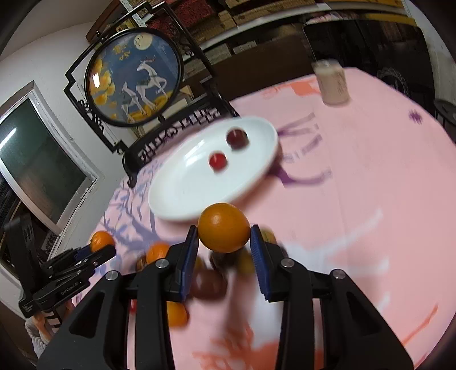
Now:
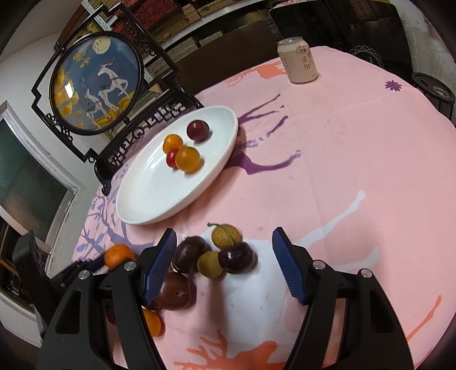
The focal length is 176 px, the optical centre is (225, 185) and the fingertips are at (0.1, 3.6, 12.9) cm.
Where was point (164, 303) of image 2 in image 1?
[197, 294]
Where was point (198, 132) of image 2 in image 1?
[237, 140]
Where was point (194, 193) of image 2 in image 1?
[232, 196]
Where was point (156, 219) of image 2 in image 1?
[191, 216]
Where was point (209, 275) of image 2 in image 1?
[244, 270]
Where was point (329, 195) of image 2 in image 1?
[353, 211]
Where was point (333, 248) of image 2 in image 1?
[353, 255]
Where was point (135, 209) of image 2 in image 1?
[168, 204]
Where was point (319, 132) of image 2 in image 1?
[348, 154]
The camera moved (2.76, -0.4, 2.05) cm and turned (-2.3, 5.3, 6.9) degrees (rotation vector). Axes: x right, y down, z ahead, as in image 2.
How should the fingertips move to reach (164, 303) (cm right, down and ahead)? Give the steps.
In image 1: (197, 294)
Lens distortion: too large to triangulate
Depth ≈ 12.3 cm
Right of the camera ≈ -5.4 cm
Down from the camera ≈ 10.4 cm
Offset = (right, down, depth) - fingertips = (-5.4, 10.4, 12.3) - (0.1, 3.6, 12.9) = (-5.5, 6.8, -0.6) cm
Between the fingers? no
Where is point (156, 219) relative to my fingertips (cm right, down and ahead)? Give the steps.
In image 1: (191, 216)
Lens distortion: too large to triangulate
Depth ≈ 19.2 cm
Right of the camera ≈ -8.1 cm
Down from the camera ≈ 4.0 cm
Offset = (right, down, depth) - fingertips = (-8.1, 4.0, 19.2) - (0.1, 3.6, 12.9) = (-8.2, 0.4, 6.3) cm
Between the fingers? no
